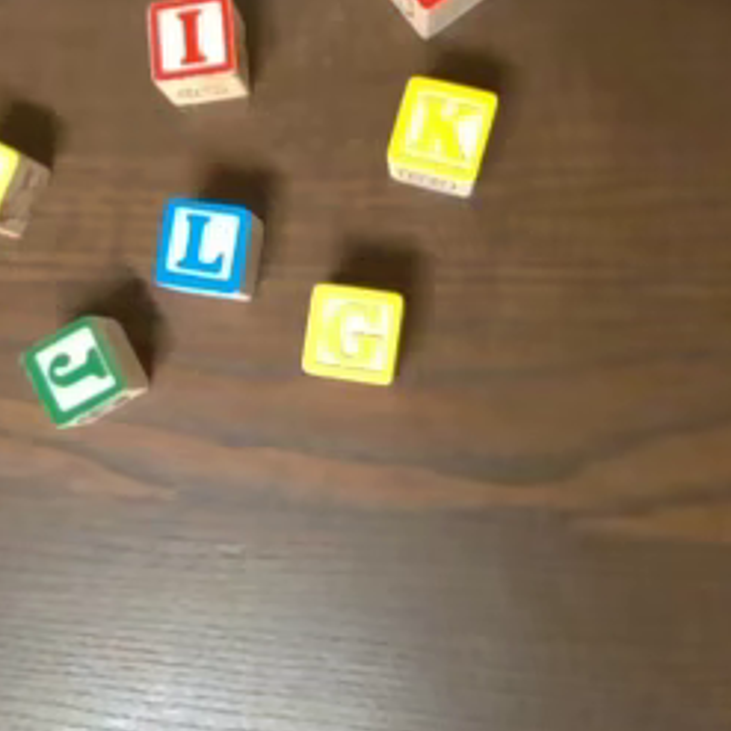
Input: Does the yellow block at (353,329) measure less than 0.01 m from side to side?
Output: no
Input: What's the depth to the yellow block at (353,329) in m? No need to be exact.
Output: Relative to the camera, the yellow block at (353,329) sits at a depth of 0.32 m.
